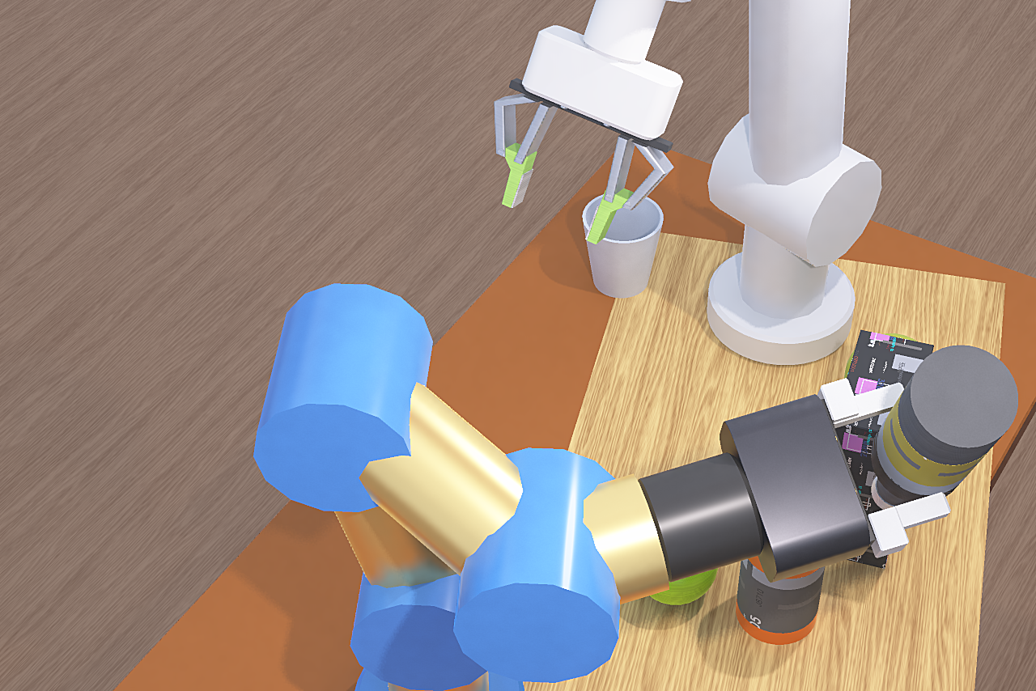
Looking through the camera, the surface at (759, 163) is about 150cm away.
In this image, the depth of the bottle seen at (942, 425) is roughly 98cm.
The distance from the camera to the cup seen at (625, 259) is 164cm.
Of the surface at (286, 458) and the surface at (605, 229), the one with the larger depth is the surface at (605, 229).
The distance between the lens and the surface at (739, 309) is 161cm.
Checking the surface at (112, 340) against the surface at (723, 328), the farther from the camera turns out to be the surface at (112, 340).
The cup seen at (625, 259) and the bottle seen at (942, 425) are 68cm apart.
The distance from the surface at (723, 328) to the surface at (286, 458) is 65cm.
